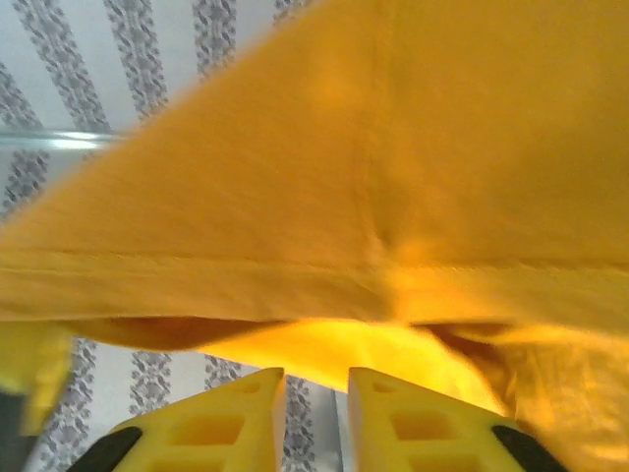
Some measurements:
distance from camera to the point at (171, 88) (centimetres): 77.5
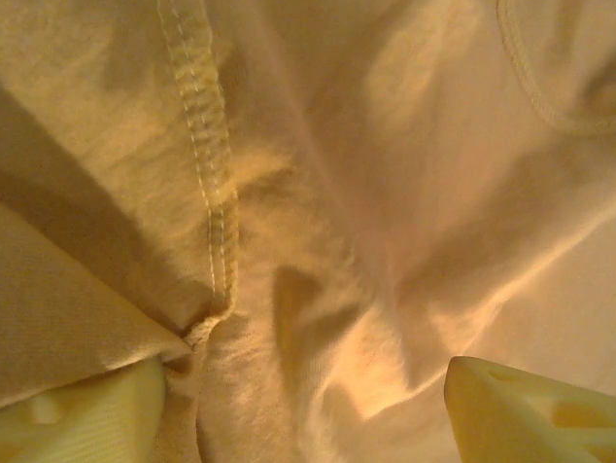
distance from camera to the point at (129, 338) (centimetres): 8.1
